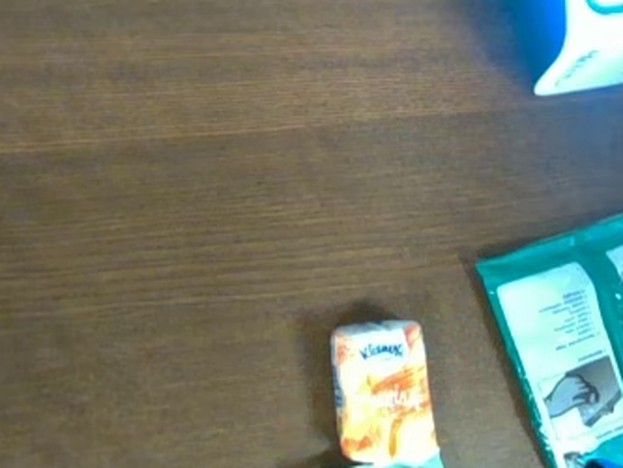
What would a ruler say the small orange tissue pack is, lengthwise?
(A) 24.4 cm (B) 13.8 cm (C) 4.5 cm (D) 7.9 cm
Answer: (D)
If I'm looking through this camera, how far away is the pale green packet at (590, 298)?
(A) 17.0 cm (B) 25.4 cm (C) 11.3 cm (D) 38.0 cm
Answer: (D)
Is the small orange tissue pack more than 10 cm in width?
(A) No (B) Yes
Answer: (A)
